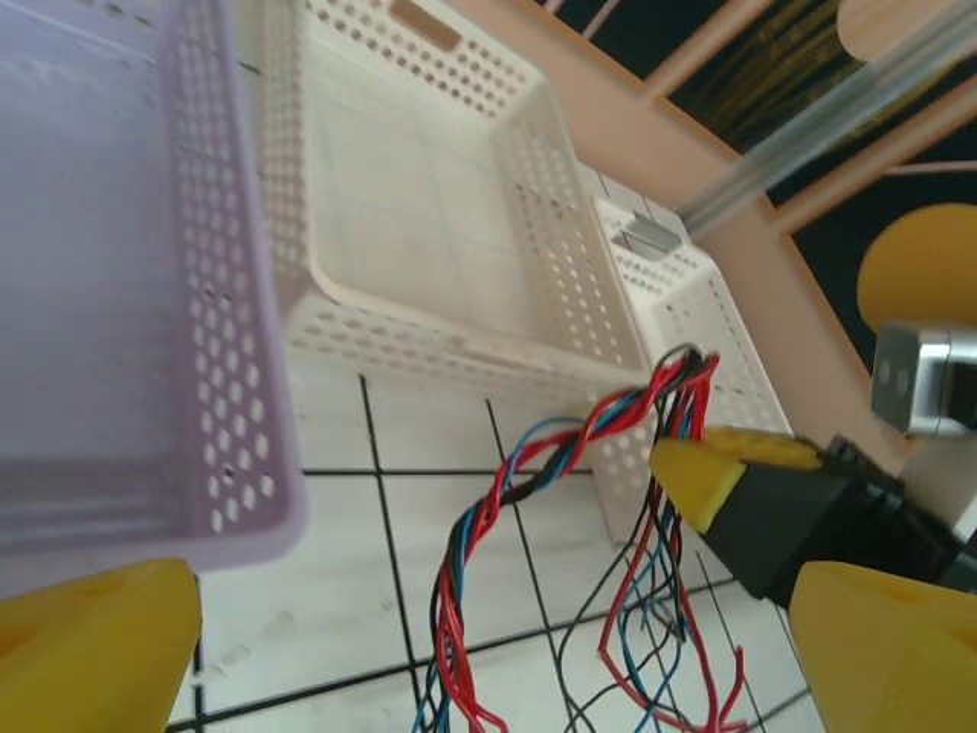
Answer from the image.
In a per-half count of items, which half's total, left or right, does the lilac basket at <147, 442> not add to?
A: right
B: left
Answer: A
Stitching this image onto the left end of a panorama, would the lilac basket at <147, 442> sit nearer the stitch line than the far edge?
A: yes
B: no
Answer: B
